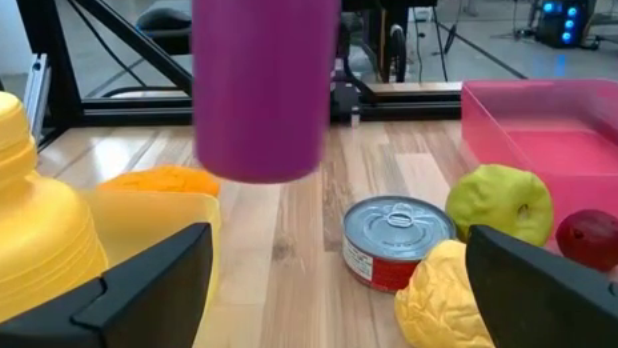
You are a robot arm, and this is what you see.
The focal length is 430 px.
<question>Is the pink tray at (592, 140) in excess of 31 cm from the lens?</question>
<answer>Yes.</answer>
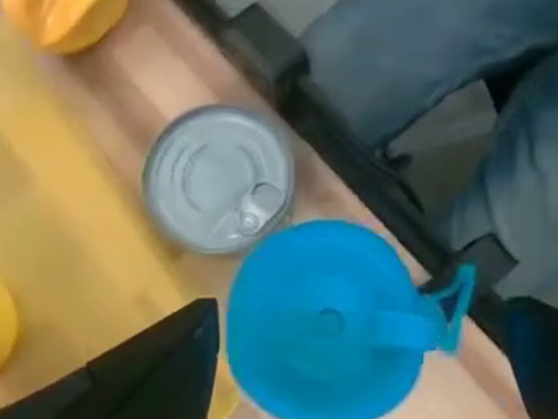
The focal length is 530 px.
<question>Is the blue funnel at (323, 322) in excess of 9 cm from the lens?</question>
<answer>Yes.</answer>
